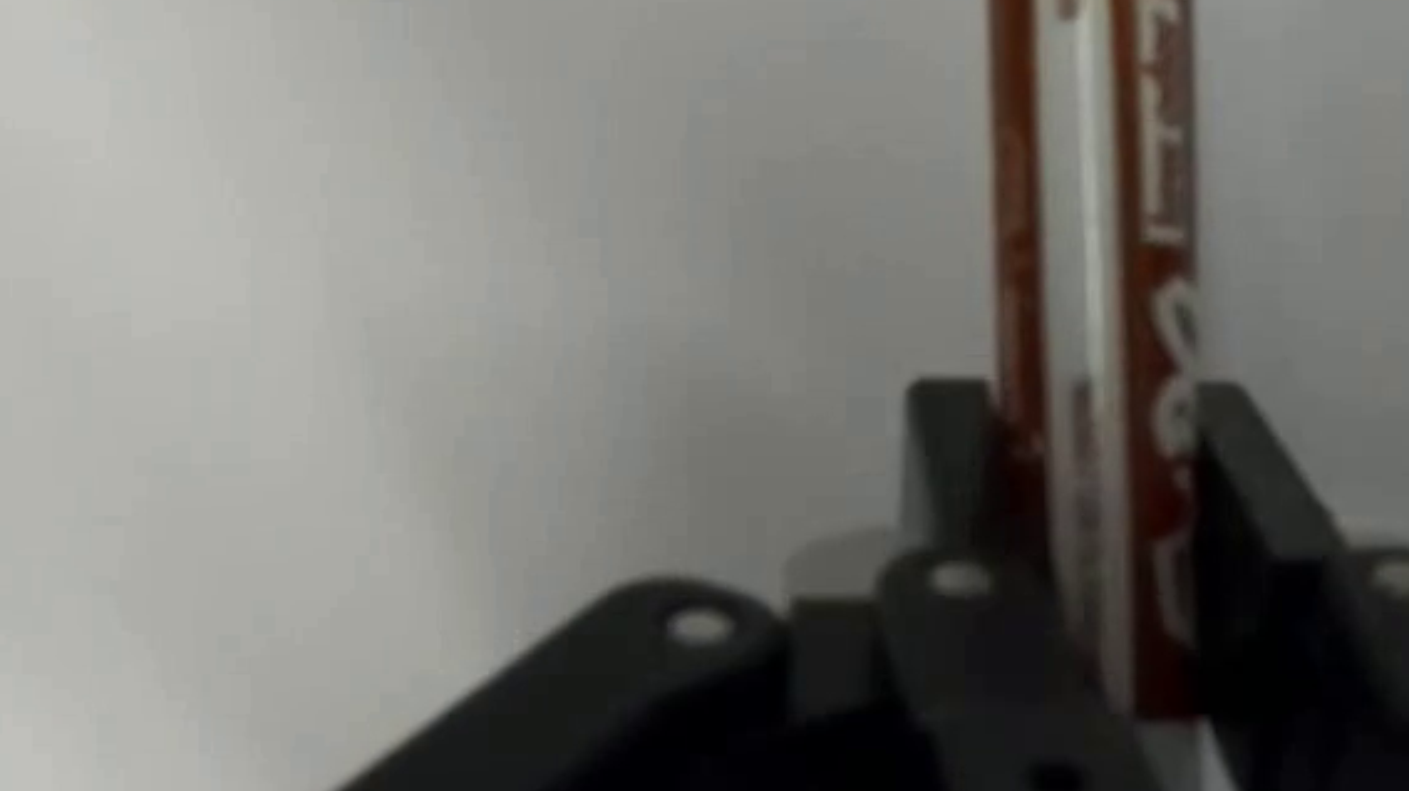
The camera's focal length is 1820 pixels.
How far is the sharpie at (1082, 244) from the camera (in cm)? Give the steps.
True size ≈ 1.7 cm
Opposite edges: (992, 245), (1198, 243)
Apparent size = √((1198 − 992)² + (245 − 243)²) = 206 px
Depth = focal length × true size / apparent size = 1820 × 1.7 / 206 = 15.0 cm
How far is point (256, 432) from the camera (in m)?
0.218
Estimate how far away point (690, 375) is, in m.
0.201
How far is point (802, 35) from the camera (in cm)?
18.3
